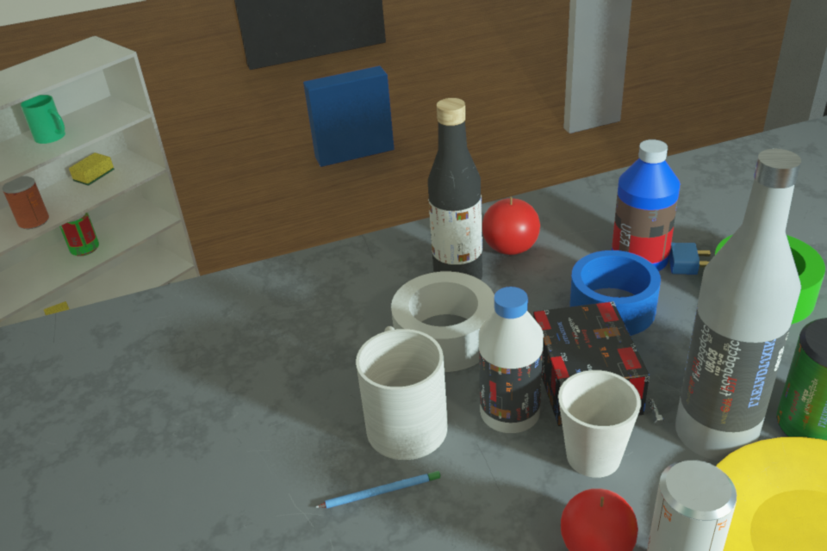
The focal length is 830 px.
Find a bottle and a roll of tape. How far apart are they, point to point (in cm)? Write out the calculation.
Bottle: at (647, 206), depth: about 93.9 cm
Roll of tape: at (618, 277), depth: about 96.8 cm
Offset in the image plane: about 8.5 cm
Depth offset = 96.8 - 93.9 = 2.9 cm
Distance = sqrt(offset in the image plane^2 + depth offset^2) = sqrt(8.5^2 + 2.9^2) = 9.0 cm
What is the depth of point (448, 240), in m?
0.952
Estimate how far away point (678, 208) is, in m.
1.102
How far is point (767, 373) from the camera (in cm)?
70.6
